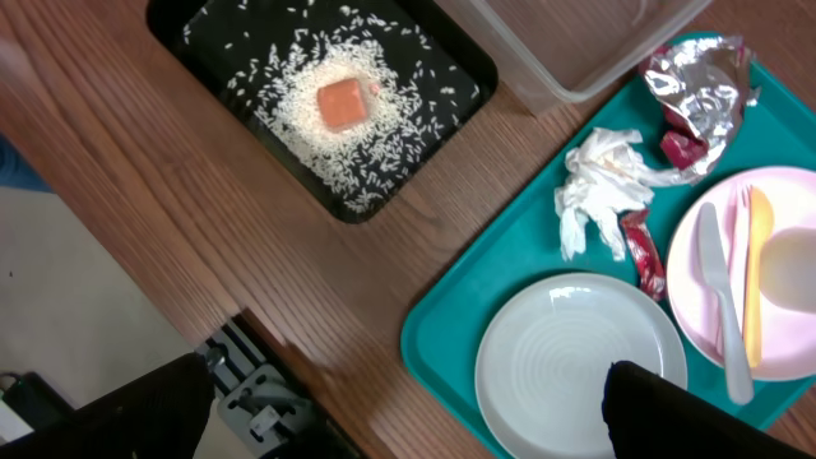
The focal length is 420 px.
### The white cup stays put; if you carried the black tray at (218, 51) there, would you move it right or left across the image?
right

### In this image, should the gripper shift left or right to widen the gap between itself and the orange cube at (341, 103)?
right

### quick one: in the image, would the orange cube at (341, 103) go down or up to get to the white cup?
down

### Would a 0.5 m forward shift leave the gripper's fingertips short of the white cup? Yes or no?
no

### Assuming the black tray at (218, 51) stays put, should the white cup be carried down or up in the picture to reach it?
up

